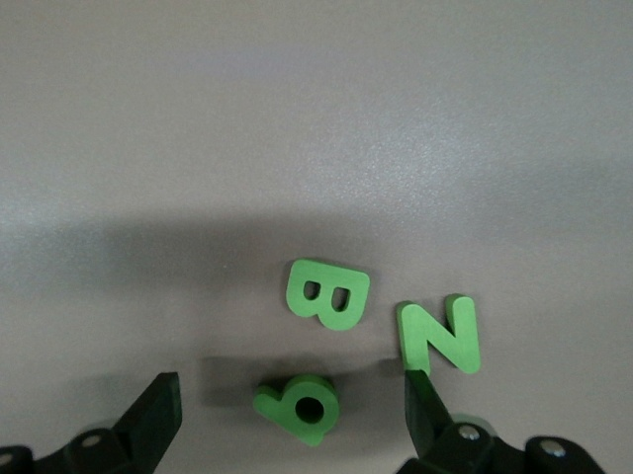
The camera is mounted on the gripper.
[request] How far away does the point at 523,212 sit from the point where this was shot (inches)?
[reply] 6.1 in.
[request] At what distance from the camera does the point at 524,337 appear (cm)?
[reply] 15.9 cm.
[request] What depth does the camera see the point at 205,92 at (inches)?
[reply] 5.9 in.
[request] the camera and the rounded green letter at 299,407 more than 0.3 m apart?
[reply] Nope.
